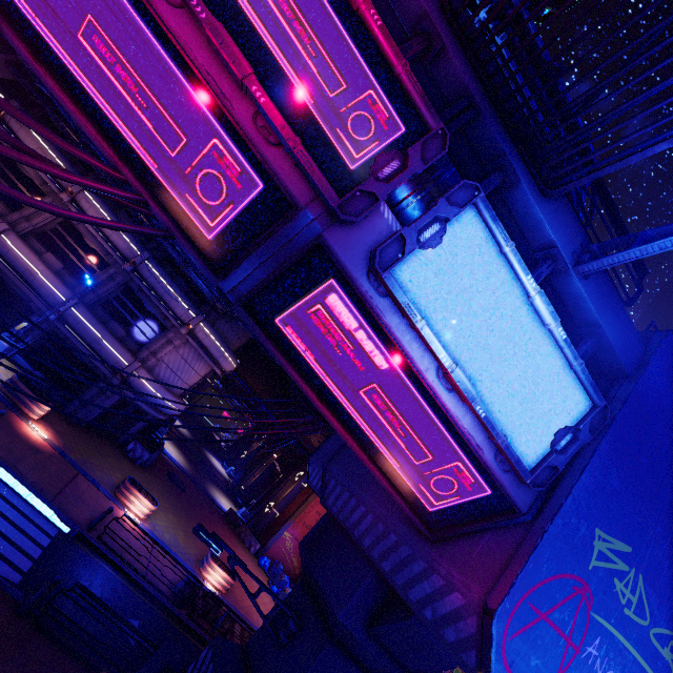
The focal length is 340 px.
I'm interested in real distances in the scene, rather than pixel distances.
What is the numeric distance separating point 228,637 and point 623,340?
19634 millimetres

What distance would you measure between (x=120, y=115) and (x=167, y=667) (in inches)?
419

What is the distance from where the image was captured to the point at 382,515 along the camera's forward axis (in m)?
6.57

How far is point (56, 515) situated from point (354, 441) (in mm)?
14347

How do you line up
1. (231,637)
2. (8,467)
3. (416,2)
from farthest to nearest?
(231,637) → (8,467) → (416,2)

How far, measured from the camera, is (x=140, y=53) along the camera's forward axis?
3426 mm

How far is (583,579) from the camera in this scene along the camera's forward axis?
4.67 meters

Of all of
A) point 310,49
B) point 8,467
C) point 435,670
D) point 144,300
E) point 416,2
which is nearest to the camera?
point 310,49

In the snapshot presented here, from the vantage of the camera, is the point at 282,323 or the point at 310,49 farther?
the point at 282,323

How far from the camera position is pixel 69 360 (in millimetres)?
19859

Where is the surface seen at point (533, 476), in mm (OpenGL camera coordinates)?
(2525, -1797, -4309)

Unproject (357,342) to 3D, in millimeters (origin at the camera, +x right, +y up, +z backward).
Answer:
(259, -73, -4246)

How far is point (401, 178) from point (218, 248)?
230cm

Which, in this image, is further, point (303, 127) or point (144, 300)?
point (144, 300)

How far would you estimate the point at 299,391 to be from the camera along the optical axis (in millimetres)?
5980

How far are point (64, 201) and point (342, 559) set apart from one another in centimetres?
2320

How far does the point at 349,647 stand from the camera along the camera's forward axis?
659 cm

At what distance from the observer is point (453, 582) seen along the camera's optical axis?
473 cm

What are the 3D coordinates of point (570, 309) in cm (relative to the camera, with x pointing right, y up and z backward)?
(380, 44, -546)

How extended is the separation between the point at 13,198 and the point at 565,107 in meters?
6.43

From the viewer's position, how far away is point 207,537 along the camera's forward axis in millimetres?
6605

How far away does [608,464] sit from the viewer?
499 centimetres

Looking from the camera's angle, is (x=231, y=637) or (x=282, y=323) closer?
(x=282, y=323)
